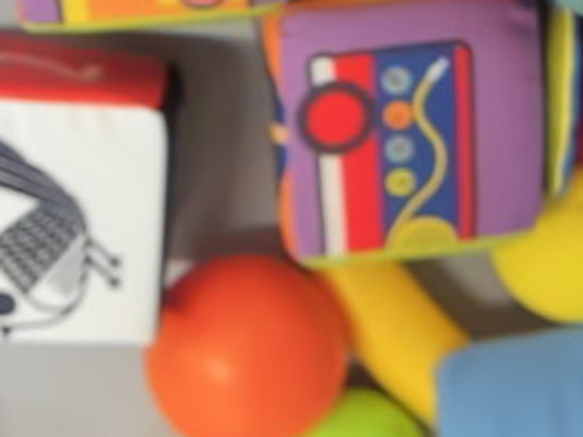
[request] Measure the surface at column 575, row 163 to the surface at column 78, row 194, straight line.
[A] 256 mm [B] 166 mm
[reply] B
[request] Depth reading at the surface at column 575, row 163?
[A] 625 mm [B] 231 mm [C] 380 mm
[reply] C
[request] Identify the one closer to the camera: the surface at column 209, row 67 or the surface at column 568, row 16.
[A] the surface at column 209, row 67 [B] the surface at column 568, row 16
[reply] B
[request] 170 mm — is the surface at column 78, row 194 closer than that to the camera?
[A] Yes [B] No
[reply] B
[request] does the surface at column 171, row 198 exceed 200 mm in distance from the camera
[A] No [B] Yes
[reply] B
